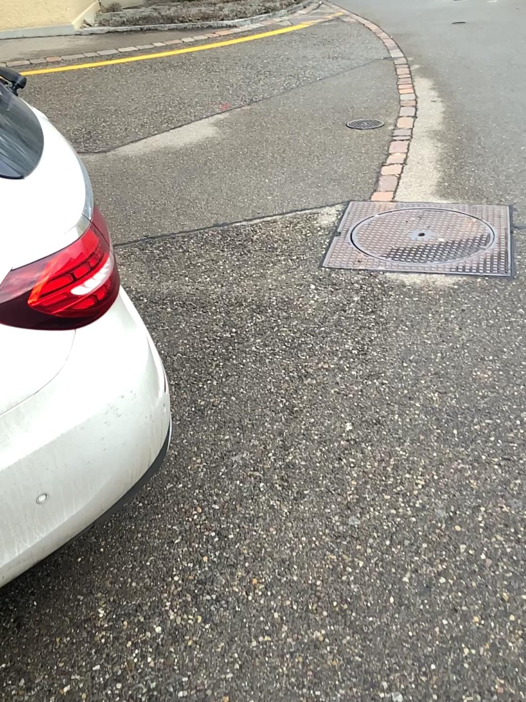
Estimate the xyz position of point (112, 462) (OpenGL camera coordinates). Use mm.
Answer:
(-314, -232, -1583)

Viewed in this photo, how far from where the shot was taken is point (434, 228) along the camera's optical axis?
362 cm

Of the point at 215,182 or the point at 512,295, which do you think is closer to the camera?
the point at 512,295

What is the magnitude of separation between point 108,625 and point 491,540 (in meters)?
0.97

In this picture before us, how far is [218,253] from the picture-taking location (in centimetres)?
353

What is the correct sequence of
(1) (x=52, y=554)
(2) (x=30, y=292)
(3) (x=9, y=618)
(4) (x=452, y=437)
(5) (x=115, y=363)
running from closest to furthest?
(2) (x=30, y=292) < (5) (x=115, y=363) < (3) (x=9, y=618) < (1) (x=52, y=554) < (4) (x=452, y=437)

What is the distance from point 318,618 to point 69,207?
1.08m

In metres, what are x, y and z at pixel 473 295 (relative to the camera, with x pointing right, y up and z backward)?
(0.86, 0.23, -3.06)

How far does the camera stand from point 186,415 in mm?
2468

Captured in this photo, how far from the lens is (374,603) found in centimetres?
180

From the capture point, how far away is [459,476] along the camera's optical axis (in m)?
2.15

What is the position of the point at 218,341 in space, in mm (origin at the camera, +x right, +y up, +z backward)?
(-167, 35, -2844)

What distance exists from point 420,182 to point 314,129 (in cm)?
106

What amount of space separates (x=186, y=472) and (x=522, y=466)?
976 millimetres

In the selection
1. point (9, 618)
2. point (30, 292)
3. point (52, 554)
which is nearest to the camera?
point (30, 292)

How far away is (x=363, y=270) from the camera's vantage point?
3.30m

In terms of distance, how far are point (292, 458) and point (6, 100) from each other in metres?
1.25

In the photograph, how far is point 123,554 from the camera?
198cm

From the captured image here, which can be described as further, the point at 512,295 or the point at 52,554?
the point at 512,295

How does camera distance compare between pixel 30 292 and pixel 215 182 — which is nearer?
pixel 30 292

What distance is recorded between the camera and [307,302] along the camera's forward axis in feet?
10.1

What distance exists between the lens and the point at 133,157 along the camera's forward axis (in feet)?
15.3

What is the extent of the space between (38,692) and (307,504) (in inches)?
32.0
